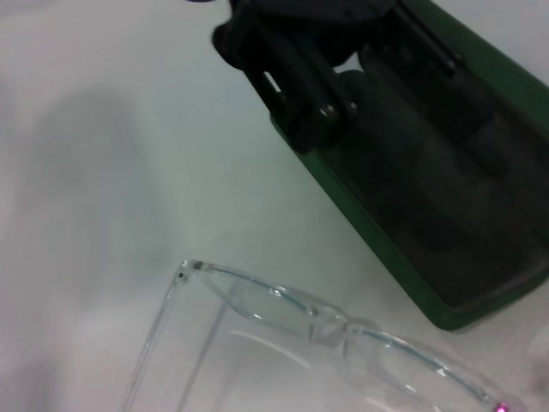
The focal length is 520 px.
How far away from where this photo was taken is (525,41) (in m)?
0.319

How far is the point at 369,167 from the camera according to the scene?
27.5 centimetres

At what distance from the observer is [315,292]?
27.0cm

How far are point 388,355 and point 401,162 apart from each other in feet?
0.319

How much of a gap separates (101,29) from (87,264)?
0.209 metres

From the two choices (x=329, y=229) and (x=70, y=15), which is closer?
(x=329, y=229)

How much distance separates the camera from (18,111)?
387 mm

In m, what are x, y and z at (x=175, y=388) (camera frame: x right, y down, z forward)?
(-0.052, 0.089, 0.260)

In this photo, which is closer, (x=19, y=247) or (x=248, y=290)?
(x=248, y=290)

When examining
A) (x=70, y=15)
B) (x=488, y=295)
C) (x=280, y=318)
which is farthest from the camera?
(x=70, y=15)

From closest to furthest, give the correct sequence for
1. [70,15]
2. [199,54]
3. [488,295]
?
1. [488,295]
2. [199,54]
3. [70,15]

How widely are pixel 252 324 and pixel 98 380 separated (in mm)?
84

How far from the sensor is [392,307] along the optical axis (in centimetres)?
25.7

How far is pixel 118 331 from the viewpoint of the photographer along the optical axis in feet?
0.921

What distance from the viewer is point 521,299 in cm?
24.4

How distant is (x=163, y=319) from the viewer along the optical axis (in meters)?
0.279

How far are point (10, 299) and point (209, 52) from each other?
0.690 ft

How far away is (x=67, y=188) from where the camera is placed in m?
0.339

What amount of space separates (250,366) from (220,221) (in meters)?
0.086

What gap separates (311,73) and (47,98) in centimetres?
27.9

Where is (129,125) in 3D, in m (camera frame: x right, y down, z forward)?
(-0.103, -0.056, 0.357)

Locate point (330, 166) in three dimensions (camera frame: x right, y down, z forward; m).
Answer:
(0.027, -0.022, 0.281)

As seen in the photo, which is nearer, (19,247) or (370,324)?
(370,324)
